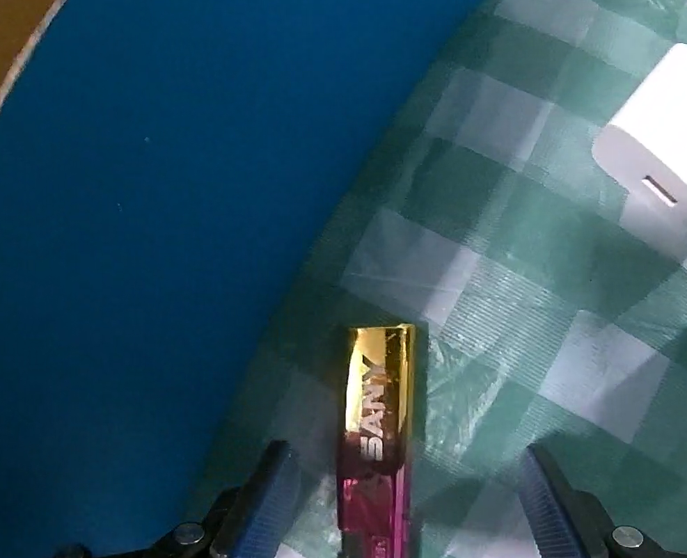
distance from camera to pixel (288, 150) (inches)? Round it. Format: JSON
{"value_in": 4}
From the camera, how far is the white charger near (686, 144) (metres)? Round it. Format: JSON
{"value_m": 0.09}
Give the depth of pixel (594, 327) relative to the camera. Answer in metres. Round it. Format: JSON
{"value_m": 0.11}
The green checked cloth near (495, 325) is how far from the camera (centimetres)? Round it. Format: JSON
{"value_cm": 12}
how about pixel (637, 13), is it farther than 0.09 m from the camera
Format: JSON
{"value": true}
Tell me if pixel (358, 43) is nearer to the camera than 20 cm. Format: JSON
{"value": true}
